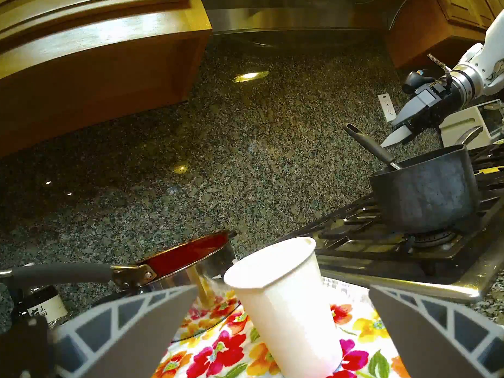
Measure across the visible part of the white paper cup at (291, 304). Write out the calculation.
Real size ≈ 12.7 cm
Endpoints: (263, 248), (327, 375)
Size in pixels = √((327 − 263)² + (375 − 248)²) = 142 px
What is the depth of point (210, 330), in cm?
37.9
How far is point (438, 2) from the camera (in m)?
0.797
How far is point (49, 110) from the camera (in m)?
0.418
